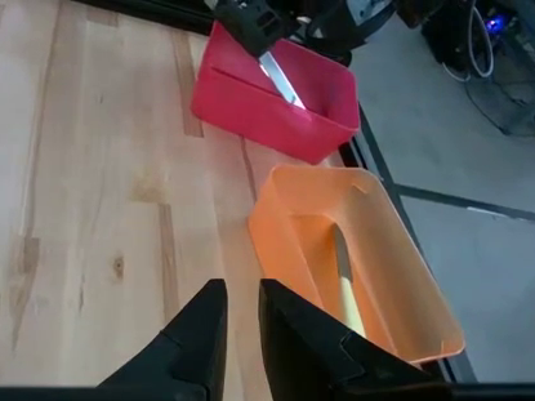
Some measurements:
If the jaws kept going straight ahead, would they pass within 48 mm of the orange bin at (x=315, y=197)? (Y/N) N
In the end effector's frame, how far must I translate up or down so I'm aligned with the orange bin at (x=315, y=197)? down by 62 mm
